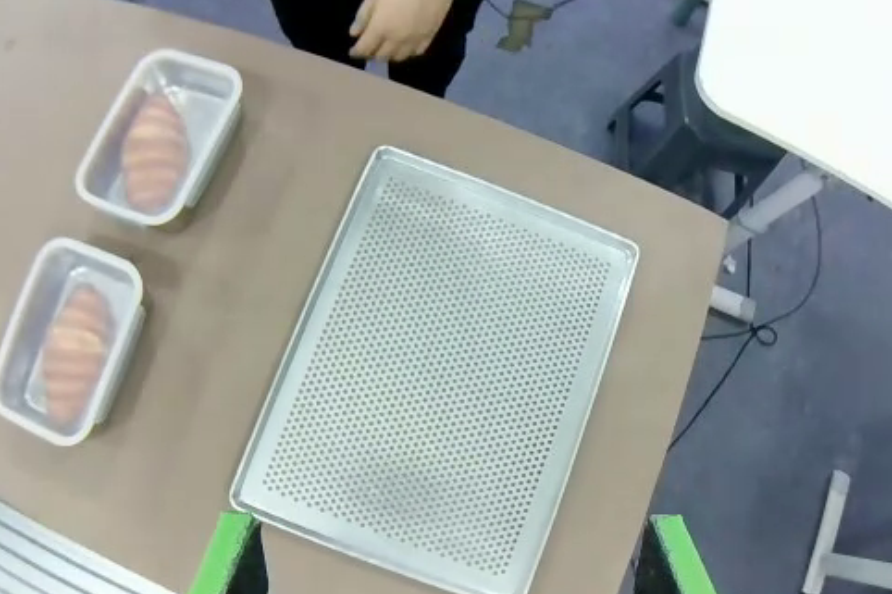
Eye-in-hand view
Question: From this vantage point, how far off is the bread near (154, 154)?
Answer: 675 millimetres.

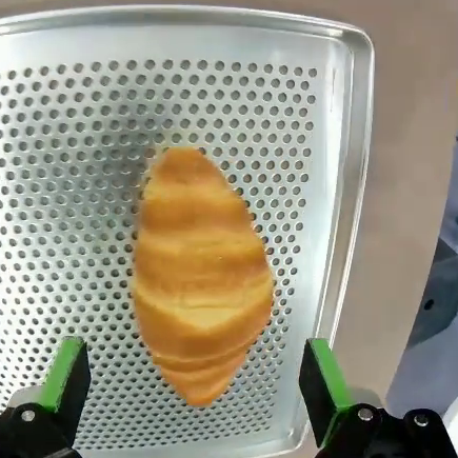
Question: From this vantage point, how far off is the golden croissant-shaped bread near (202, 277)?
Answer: 157 millimetres.

